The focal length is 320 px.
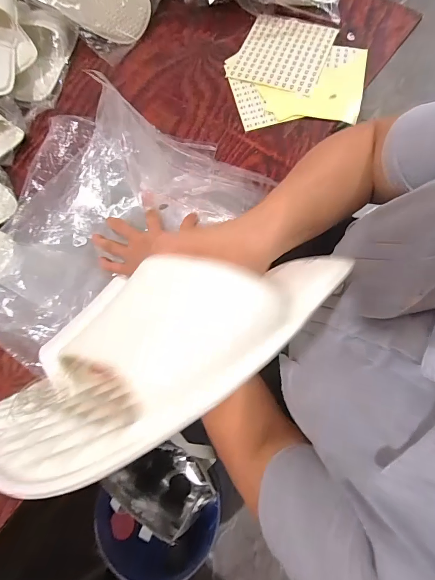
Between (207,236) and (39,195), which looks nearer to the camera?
(207,236)

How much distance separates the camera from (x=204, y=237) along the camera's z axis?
21.5 cm

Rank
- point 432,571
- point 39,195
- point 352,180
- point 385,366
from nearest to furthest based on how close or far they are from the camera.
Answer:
point 432,571, point 385,366, point 352,180, point 39,195

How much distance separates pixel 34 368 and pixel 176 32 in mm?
646

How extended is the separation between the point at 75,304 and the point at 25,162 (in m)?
0.291

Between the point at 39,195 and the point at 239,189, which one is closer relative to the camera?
the point at 239,189

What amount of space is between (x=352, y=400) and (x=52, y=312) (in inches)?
15.35

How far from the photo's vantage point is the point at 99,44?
60.1 centimetres

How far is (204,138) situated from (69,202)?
243mm

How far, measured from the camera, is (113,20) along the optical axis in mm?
572

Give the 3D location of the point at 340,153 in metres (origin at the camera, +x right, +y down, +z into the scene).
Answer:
(0.131, -0.146, 0.319)

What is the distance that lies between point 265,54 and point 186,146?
0.249 meters

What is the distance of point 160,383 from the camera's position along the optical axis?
138 millimetres

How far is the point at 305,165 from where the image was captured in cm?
31.3

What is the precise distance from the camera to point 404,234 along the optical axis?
0.236m

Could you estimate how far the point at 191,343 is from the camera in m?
0.153

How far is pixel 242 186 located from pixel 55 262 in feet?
0.936

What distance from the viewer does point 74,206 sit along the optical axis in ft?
1.620

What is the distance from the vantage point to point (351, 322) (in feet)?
0.835

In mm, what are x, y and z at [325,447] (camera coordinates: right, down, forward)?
(84, 120, 245)

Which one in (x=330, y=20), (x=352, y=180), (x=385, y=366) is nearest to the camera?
(x=385, y=366)

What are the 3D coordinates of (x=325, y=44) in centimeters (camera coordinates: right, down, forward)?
(20.1, -45.6, 54.7)

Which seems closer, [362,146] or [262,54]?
[362,146]
